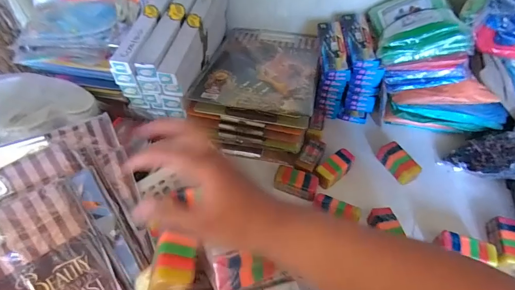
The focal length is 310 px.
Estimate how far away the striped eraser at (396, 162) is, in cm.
61.2
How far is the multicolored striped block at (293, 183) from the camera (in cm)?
57.7
